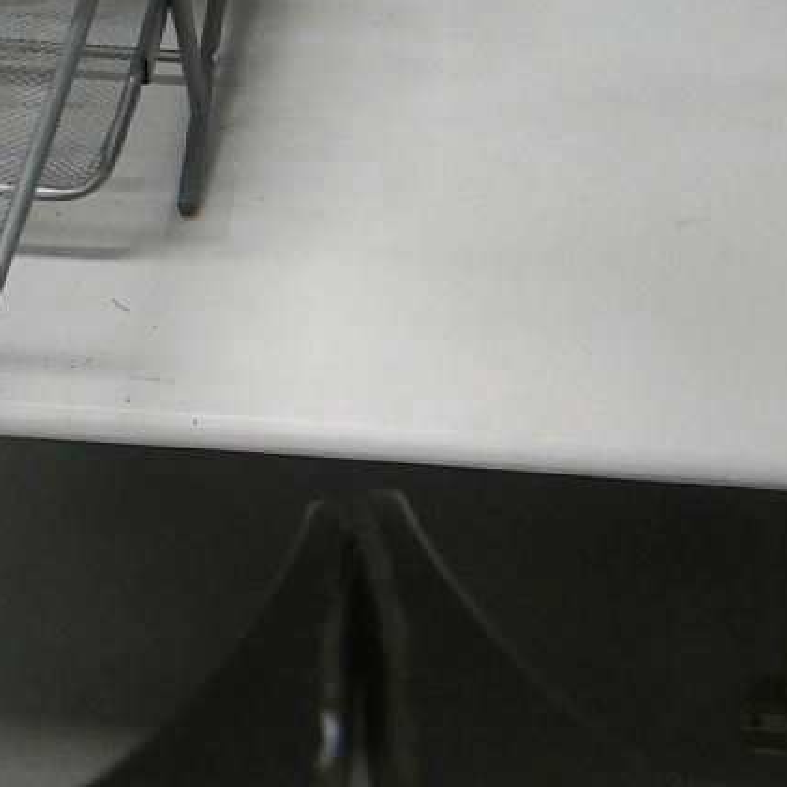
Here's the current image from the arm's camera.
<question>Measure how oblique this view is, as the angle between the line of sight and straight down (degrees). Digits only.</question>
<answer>25</answer>
